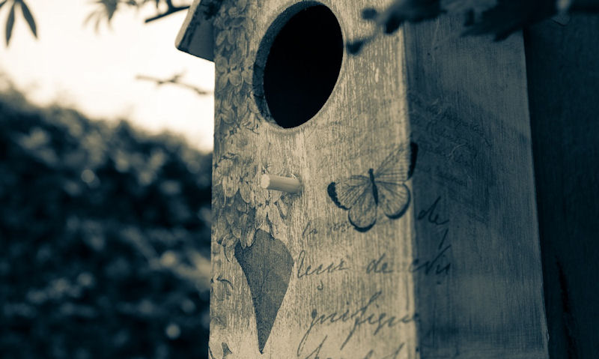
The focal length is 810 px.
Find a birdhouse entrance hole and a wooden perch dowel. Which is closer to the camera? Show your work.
Birdhouse entrance hole: at (299, 63), depth ≈ 32.4 cm
Wooden perch dowel: at (281, 183), depth ≈ 25.3 cm
Depths: 25.3 < 32.4
Closer to the camera: wooden perch dowel
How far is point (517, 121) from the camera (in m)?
0.274
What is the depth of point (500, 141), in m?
0.264
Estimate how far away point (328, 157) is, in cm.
25.4
